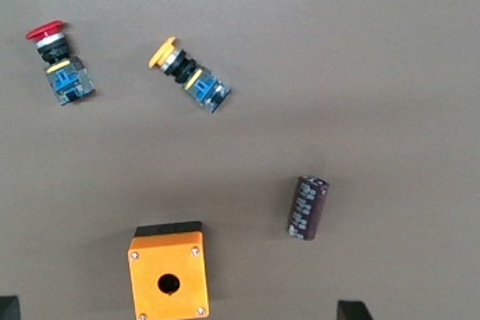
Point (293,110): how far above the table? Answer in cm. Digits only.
0.0
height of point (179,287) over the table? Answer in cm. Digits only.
6.0
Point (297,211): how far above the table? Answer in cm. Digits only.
1.6
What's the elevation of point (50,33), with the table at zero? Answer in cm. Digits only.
2.4
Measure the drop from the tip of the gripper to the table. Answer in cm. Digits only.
39.5
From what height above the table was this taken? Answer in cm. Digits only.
54.7
